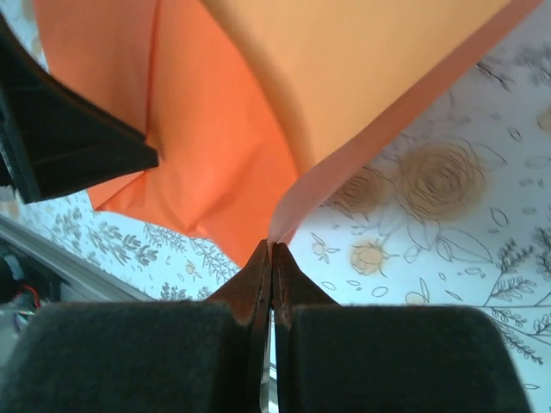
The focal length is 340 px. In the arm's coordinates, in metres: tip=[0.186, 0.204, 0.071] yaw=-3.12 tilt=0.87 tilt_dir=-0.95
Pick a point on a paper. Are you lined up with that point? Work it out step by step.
Paper: at (224, 146)
Going straight down, the gripper lands at: (330, 222)
Offset right in the picture ≈ -0.068 m
Offset up in the picture ≈ 0.042 m
Picture right, in the arm's axes = (cos(yaw), sin(yaw)) = (cos(-3.12), sin(-3.12)) = (-1.000, -0.022)
Picture up, in the arm's axes = (-sin(yaw), cos(yaw)) = (0.022, -1.000)
Move = offset right × picture right + offset up × picture up = -0.068 × (-1.000, -0.022) + 0.042 × (0.022, -1.000) = (0.069, -0.041) m
Goal = tip + move = (0.186, 0.204) + (0.069, -0.041) = (0.255, 0.163) m
Distance to move = √(0.069² + (-0.041)²) = 0.080 m
Lined up (within 0.02 m)? 0.080 ≥ 0.02, so no
